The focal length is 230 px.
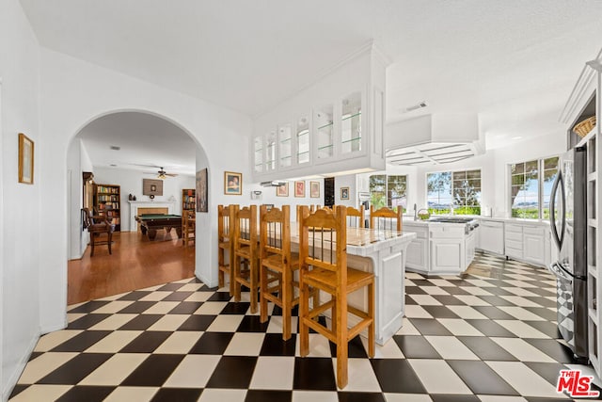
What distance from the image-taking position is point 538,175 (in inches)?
183

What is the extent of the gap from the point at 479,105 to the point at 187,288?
4.74 meters

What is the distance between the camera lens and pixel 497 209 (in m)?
5.29

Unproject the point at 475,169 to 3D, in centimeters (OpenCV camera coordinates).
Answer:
(435, -77, 566)

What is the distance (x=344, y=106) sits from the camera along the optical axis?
233cm

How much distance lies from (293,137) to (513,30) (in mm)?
2160

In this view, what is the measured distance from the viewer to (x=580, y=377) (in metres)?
1.49

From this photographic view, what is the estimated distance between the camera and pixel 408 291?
292cm

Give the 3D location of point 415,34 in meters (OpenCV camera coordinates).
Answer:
(0.94, -1.36, 1.86)

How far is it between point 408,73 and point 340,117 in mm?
933

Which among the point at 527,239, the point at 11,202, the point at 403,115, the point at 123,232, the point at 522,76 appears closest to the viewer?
the point at 11,202

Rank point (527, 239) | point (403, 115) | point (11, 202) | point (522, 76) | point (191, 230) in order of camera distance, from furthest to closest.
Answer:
point (191, 230), point (527, 239), point (403, 115), point (522, 76), point (11, 202)

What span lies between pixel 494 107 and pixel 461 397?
3.63 meters

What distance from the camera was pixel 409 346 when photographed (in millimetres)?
1821

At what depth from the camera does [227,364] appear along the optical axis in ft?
5.33

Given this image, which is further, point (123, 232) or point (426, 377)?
point (123, 232)

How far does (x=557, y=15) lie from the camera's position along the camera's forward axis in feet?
5.39

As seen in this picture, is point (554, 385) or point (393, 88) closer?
point (554, 385)

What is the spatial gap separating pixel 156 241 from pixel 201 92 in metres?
5.34

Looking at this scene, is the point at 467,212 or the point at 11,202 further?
the point at 467,212

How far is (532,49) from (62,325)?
489 centimetres

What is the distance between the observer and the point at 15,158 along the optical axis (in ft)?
4.98

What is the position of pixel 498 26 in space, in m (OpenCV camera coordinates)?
(1.53, -1.35, 1.76)
